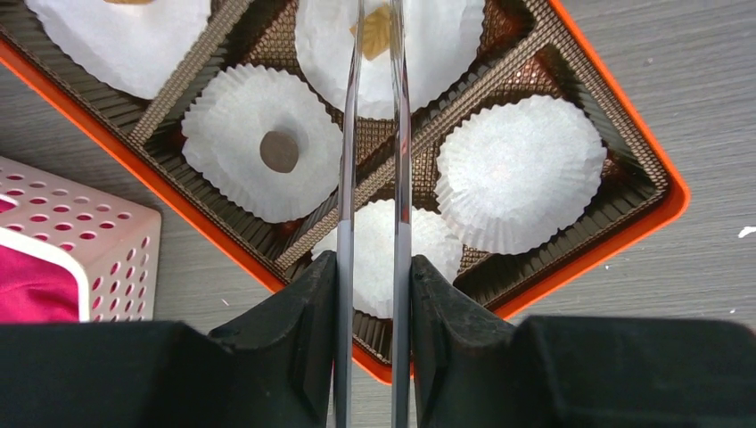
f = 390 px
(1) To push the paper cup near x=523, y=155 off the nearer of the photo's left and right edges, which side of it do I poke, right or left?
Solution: left
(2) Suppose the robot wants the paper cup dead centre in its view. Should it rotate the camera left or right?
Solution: right
